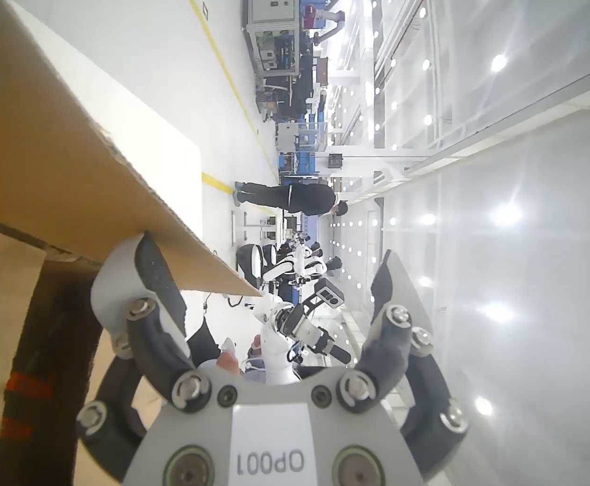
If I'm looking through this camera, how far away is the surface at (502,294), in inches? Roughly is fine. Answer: About 163 in.
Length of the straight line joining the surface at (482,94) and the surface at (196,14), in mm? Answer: Roughly 5142 mm.
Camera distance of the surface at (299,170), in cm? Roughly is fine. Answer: 772 cm from the camera.
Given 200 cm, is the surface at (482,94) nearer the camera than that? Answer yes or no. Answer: no
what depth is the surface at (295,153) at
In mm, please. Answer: Roughly 7420 mm.
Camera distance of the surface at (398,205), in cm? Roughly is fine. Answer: Looks like 701 cm.
